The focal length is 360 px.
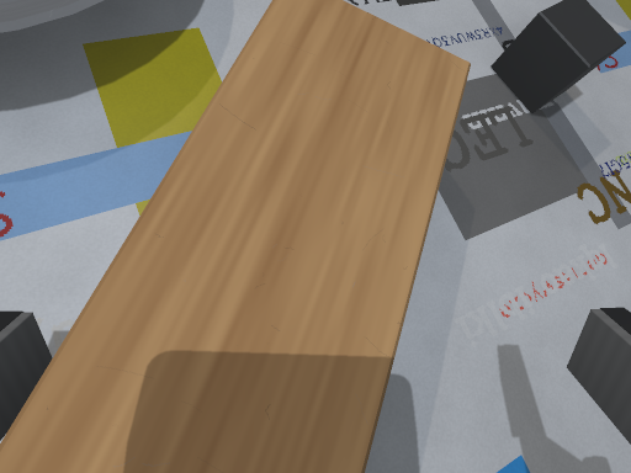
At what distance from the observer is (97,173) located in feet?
0.333

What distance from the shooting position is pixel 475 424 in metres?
0.103

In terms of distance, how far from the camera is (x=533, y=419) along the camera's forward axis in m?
0.107

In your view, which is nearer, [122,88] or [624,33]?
[122,88]

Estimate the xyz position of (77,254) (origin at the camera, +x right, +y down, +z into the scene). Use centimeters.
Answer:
(-6.3, 0.5, 9.4)

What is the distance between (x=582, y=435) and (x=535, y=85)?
4.87 inches

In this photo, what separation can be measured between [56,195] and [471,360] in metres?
0.128

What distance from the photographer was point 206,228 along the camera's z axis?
0.070 meters

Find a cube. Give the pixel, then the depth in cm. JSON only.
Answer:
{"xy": [556, 52], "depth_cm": 12.8}

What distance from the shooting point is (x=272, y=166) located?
0.254ft

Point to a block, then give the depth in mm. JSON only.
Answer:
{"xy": [261, 266], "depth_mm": 70}

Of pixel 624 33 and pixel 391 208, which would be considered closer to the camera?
pixel 391 208

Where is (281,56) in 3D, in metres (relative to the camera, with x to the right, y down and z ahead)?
(-0.008, -0.044, 0.087)

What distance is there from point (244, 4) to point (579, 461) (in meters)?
0.187

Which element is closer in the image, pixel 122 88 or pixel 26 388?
pixel 26 388

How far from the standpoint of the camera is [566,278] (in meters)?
0.125

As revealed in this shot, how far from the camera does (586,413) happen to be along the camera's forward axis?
4.37 inches

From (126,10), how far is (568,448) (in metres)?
0.198

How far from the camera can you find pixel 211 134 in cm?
7.7
